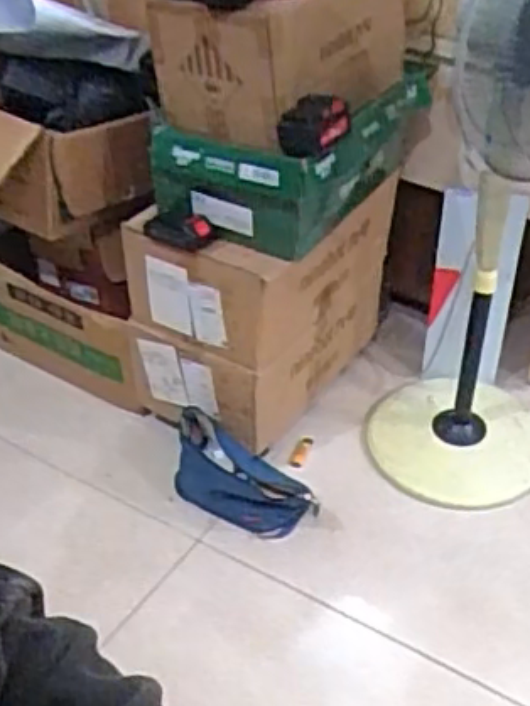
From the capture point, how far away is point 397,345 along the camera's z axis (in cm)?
237.1

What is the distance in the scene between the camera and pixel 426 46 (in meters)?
1.740

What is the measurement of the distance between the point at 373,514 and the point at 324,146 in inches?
30.48

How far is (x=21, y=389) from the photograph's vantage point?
85.20 inches

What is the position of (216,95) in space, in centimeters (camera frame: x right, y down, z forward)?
(-8.0, -43.6, 165.7)

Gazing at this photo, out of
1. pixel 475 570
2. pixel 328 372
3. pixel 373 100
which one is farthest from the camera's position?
pixel 328 372

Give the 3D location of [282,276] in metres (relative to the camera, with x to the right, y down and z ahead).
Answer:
(0.033, -0.137, 1.721)

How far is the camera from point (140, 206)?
1.752 meters

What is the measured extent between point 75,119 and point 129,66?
14.6 cm

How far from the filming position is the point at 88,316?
2035 millimetres

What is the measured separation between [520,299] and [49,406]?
107.9cm

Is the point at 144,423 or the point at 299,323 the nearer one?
the point at 299,323

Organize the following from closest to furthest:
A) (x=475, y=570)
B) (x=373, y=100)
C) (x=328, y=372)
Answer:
(x=373, y=100) → (x=475, y=570) → (x=328, y=372)

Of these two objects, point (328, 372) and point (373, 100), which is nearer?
point (373, 100)

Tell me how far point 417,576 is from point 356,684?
277mm

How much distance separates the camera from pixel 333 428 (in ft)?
6.639

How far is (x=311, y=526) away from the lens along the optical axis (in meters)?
1.852

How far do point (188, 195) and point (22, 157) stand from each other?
0.334m

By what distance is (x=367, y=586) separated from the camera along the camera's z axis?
6.005ft

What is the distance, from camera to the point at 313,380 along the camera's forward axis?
1976 mm

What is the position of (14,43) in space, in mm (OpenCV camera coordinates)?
(-464, -572, 1838)

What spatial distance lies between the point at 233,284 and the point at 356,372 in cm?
53.0

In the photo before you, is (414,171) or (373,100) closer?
(373,100)
